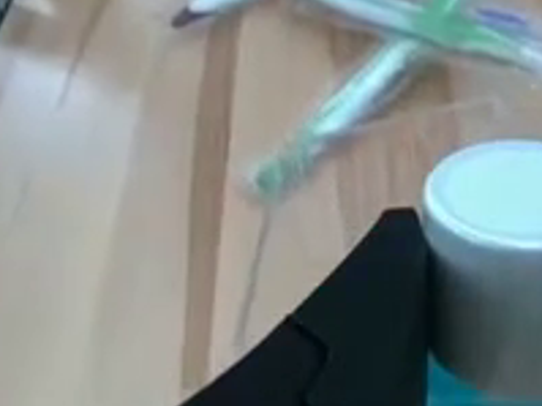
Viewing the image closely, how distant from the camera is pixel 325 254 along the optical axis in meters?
0.30

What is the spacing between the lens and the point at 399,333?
7.5cm

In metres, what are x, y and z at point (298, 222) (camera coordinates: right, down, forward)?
(0.010, 0.006, 0.312)

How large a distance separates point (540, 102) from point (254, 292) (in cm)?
12.0

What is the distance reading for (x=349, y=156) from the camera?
0.33 metres

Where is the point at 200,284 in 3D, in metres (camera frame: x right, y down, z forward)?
(-0.022, 0.026, 0.308)

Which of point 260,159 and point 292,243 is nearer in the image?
point 292,243

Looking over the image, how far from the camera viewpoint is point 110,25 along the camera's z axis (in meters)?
0.46

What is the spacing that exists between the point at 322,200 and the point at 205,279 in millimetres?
47

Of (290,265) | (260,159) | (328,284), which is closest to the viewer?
(328,284)

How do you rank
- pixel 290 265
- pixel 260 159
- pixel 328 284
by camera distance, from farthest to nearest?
pixel 260 159, pixel 290 265, pixel 328 284

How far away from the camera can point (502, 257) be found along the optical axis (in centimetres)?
8.8

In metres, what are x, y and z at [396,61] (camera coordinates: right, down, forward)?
(0.050, -0.056, 0.348)

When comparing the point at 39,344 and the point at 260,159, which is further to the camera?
the point at 260,159

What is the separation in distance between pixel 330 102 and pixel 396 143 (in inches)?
1.56

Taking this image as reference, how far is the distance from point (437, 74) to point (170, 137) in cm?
11.3

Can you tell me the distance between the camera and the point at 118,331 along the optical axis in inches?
12.10

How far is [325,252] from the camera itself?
0.30m

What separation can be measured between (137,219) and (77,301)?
37mm

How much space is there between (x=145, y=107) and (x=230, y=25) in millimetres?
60

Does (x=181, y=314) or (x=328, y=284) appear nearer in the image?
(x=328, y=284)

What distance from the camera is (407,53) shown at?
0.35 metres

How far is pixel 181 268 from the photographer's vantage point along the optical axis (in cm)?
31.7
